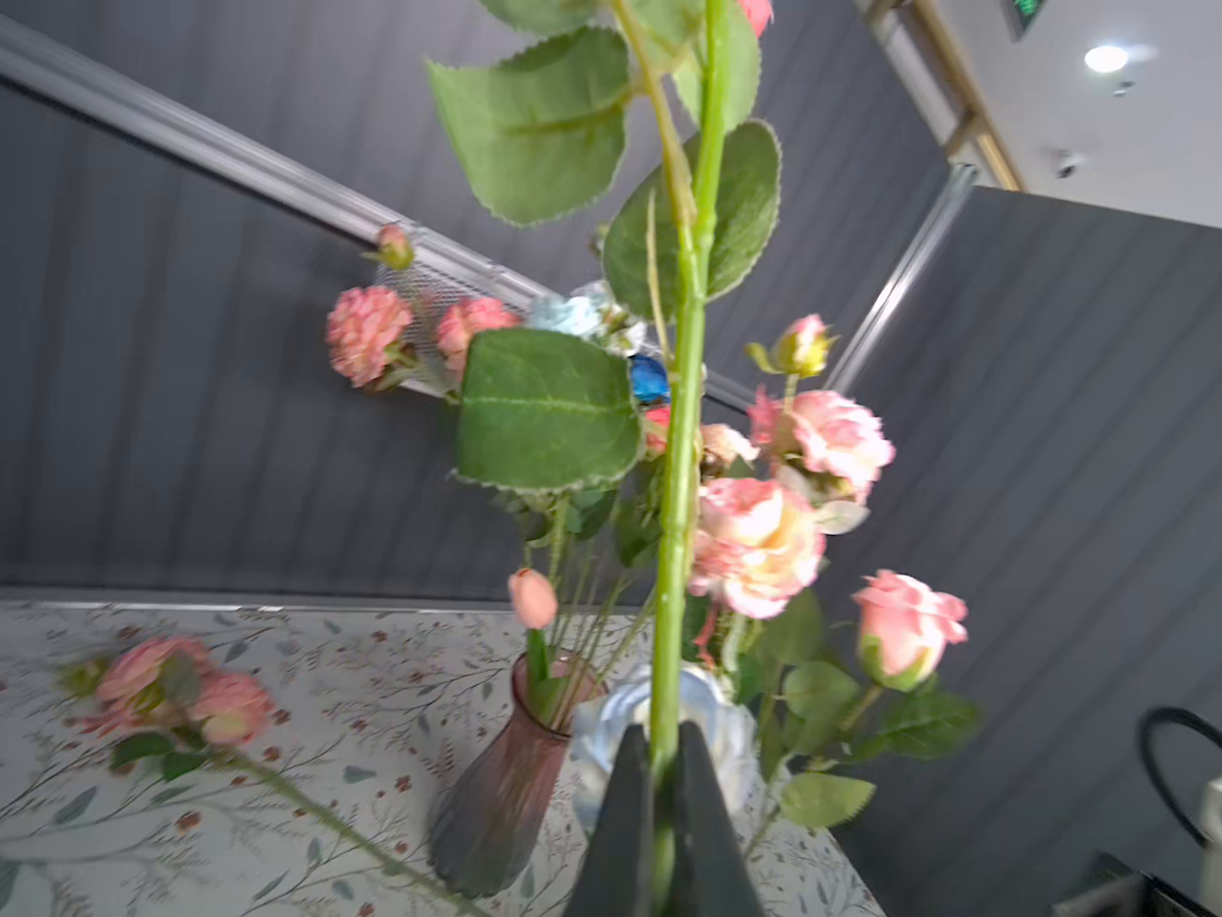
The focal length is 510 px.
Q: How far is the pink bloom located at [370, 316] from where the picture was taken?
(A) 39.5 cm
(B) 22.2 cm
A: A
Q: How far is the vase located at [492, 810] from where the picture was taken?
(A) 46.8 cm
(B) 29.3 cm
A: A
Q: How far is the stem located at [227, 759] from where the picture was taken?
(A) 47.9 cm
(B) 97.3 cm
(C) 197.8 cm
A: A
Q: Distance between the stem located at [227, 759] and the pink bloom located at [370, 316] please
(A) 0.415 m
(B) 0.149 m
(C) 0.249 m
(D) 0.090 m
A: A
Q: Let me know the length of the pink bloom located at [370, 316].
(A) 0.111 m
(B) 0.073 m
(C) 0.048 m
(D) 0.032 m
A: B
